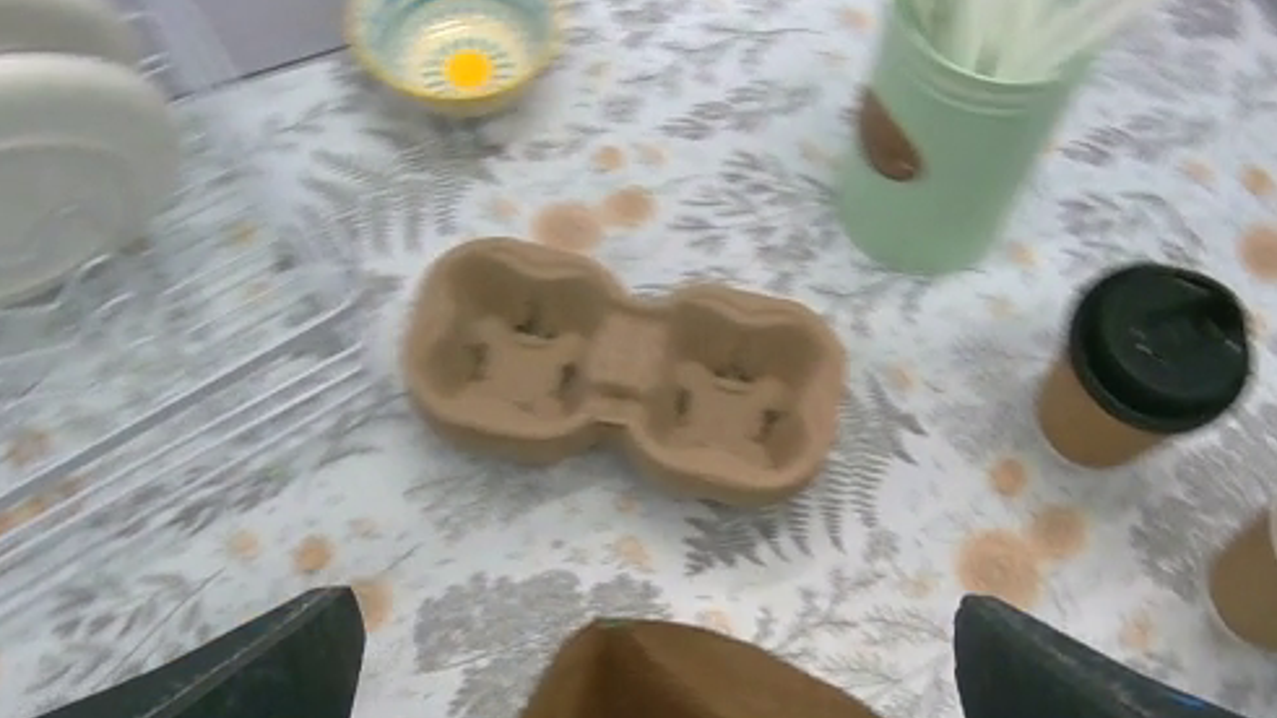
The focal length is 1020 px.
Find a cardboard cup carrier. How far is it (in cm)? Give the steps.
Location: (625, 368)
Edge pixels: (406, 323), (838, 417)
Span in pixels = √((838 - 406)² + (417 - 323)²) = 442 px
Physical span ≈ 21.5 cm
Depth = focal length · physical span / span in pixels = 1020 · 21.5 / 442 = 49.6 cm
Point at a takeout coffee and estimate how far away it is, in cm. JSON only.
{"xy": [1148, 365], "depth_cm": 46.7}
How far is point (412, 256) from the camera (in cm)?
59.8
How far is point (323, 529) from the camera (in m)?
0.54
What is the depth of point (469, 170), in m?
0.62
